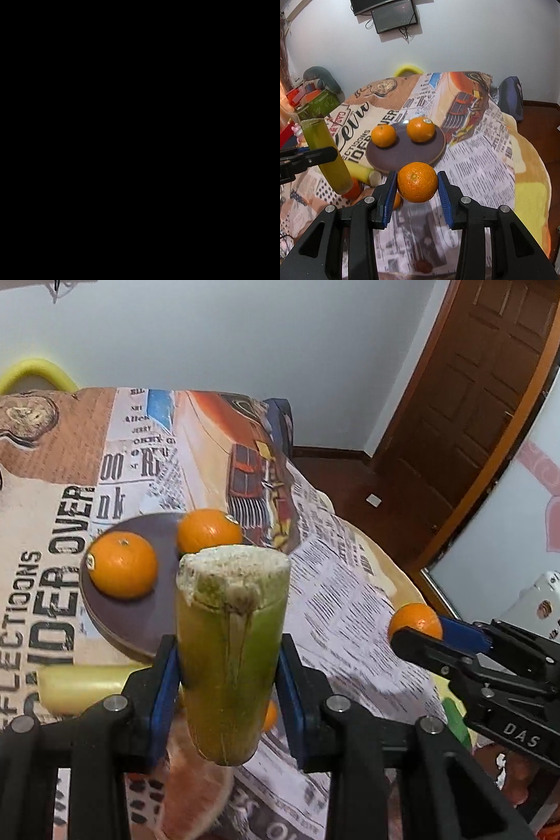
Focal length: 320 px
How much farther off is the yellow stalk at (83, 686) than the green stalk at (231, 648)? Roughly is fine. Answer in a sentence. From the camera, the yellow stalk at (83, 686) is more distant than the green stalk at (231, 648) by 92 mm.
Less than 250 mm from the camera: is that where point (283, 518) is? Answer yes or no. no
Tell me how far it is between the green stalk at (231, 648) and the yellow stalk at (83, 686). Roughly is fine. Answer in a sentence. The distance separating the green stalk at (231, 648) and the yellow stalk at (83, 686) is roughly 163 mm.
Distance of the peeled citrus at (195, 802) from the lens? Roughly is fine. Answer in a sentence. Seen from the camera, the peeled citrus at (195, 802) lies at a depth of 156 mm.
